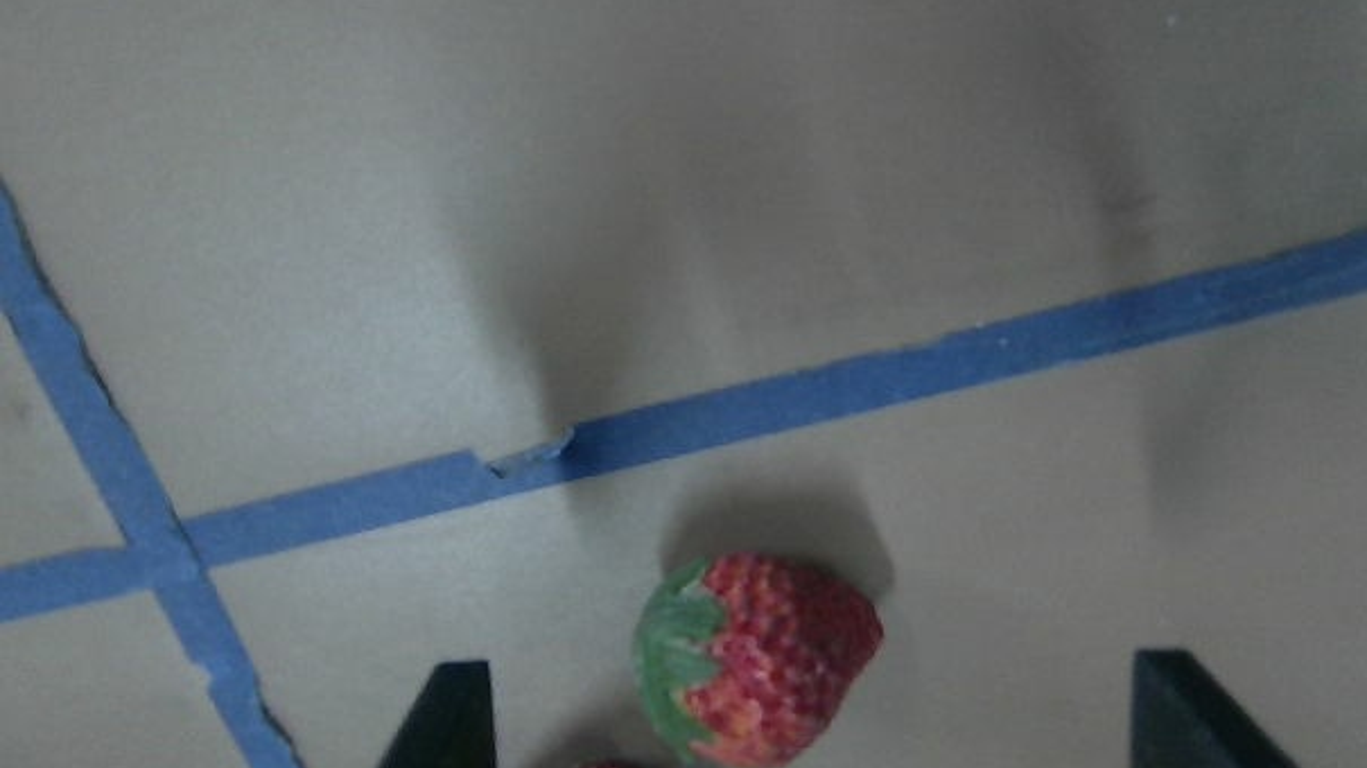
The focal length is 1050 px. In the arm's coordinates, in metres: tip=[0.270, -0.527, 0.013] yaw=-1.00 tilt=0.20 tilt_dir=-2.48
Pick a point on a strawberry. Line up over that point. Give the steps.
Strawberry: at (751, 642)
Where the gripper would land: (806, 679)
Error right in the picture: about -0.009 m
Error up in the picture: about 0.013 m
Picture right, in the arm's axes = (cos(yaw), sin(yaw)) = (cos(-1.00), sin(-1.00)) = (0.540, -0.841)
Picture up, in the arm's axes = (-sin(yaw), cos(yaw)) = (0.841, 0.540)
Move = error right * picture right + error up * picture up = -0.009 * (0.540, -0.841) + 0.013 * (0.841, 0.540) = (0.006, 0.015) m
New position = tip + move = (0.270, -0.527) + (0.006, 0.015) = (0.276, -0.512) m
Length of the move = sqrt(0.006^2 + 0.015^2) = 0.016 m
Already lined up (within 0.02 m)? 0.016 < 0.02, so yes
